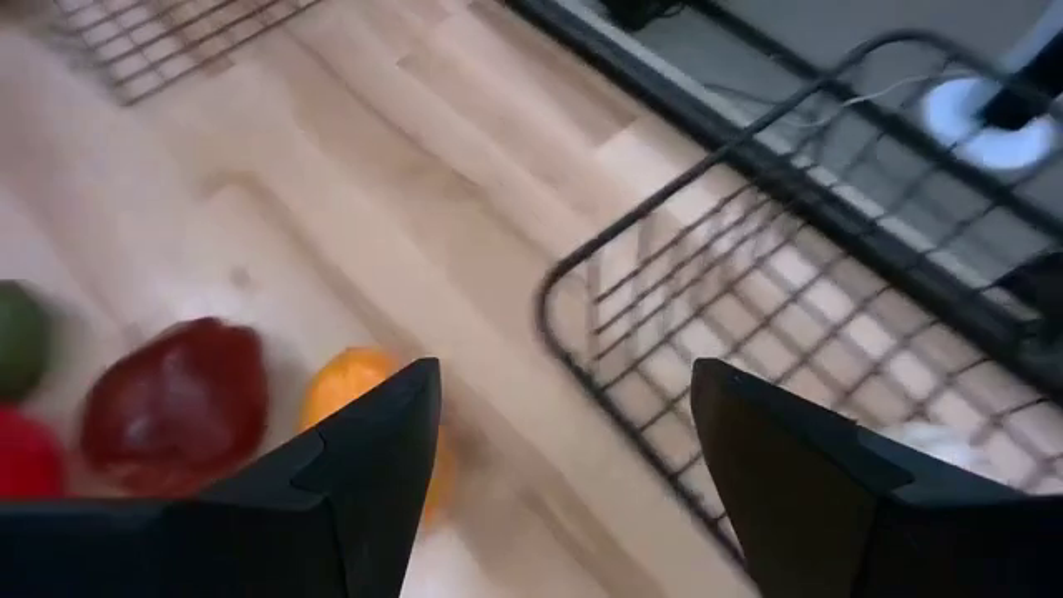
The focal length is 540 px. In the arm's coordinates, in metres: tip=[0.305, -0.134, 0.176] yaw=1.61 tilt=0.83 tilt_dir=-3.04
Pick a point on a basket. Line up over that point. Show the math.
Basket: pixel (832, 273)
Where the gripper would land: (575, 495)
Error right in the picture ~ 0.155 m
Error up in the picture ~ 0.122 m
Picture right, in the arm's axes = (cos(yaw), sin(yaw)) = (cos(1.61), sin(1.61)) = (-0.039, 0.999)
Picture up, in the arm's axes = (-sin(yaw), cos(yaw)) = (-0.999, -0.039)
Move = error right * picture right + error up * picture up = 0.155 * (-0.039, 0.999) + 0.122 * (-0.999, -0.039) = (-0.128, 0.150) m
New position = tip + move = (0.305, -0.134) + (-0.128, 0.150) = (0.177, 0.016) m
Length of the move = sqrt((-0.128)**2 + 0.150**2) = 0.197 m
Lined up before the move (within 0.02 m)? 0.197 >= 0.02, so no
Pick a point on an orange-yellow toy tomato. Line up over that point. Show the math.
Orange-yellow toy tomato: pixel (359, 367)
Where the gripper would land: (575, 495)
Error right in the picture ~ -0.096 m
Error up in the picture ~ 0.048 m
Picture right, in the arm's axes = (cos(yaw), sin(yaw)) = (cos(1.61), sin(1.61)) = (-0.039, 0.999)
Picture up, in the arm's axes = (-sin(yaw), cos(yaw)) = (-0.999, -0.039)
Move = error right * picture right + error up * picture up = -0.096 * (-0.039, 0.999) + 0.048 * (-0.999, -0.039) = (-0.044, -0.098) m
New position = tip + move = (0.305, -0.134) + (-0.044, -0.098) = (0.261, -0.232) m
Length of the move = sqrt((-0.044)**2 + (-0.098)**2) = 0.107 m
Lined up before the move (within 0.02 m)? 0.107 >= 0.02, so no
